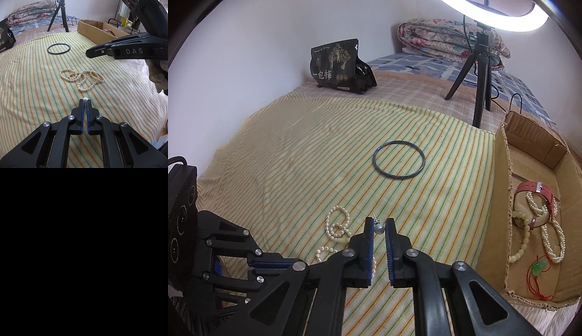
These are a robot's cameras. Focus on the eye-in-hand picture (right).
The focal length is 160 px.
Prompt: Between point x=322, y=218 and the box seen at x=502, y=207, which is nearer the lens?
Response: Going with the box seen at x=502, y=207.

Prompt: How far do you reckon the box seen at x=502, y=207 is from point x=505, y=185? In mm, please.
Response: Around 22 millimeters.

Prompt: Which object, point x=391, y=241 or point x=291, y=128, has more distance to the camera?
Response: Point x=291, y=128 is further.

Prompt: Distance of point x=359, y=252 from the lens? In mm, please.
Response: It's about 81 millimeters away.

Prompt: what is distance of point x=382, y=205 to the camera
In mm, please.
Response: That's 172 millimeters.

